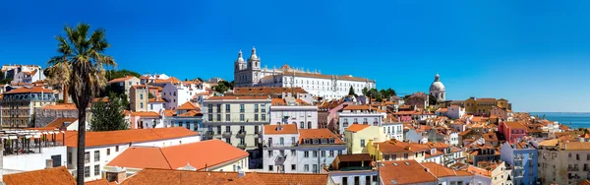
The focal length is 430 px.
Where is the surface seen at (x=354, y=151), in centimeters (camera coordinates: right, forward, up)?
(753, 5491, -741)

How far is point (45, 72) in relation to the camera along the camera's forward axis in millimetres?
17297

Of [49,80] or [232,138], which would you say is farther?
[232,138]

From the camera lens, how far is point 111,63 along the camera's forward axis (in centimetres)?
1791

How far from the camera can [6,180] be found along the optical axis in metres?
18.5

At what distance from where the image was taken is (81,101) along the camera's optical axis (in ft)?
55.5

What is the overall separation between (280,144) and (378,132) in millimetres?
13924

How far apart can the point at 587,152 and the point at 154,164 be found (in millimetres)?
61185

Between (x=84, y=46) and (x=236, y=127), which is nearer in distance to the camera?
(x=84, y=46)

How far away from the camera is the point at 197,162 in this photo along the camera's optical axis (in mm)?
34312

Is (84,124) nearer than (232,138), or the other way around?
(84,124)

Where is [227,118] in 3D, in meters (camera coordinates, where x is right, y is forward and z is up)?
(-9.11, 58.66, -3.53)

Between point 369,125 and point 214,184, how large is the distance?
130 feet

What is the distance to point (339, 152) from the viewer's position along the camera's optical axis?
50.0 metres

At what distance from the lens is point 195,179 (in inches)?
896

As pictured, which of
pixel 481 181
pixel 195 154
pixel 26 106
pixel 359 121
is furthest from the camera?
pixel 26 106

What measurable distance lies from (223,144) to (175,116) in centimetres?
2249

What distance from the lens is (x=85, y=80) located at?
55.5 feet

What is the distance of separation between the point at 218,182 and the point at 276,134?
2786 cm

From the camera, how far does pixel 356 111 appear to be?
66.6 m

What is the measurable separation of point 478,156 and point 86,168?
57640mm

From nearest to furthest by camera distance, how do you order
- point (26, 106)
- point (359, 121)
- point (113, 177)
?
point (113, 177)
point (359, 121)
point (26, 106)

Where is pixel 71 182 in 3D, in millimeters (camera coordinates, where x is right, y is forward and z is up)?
(-10876, 21078, -4374)
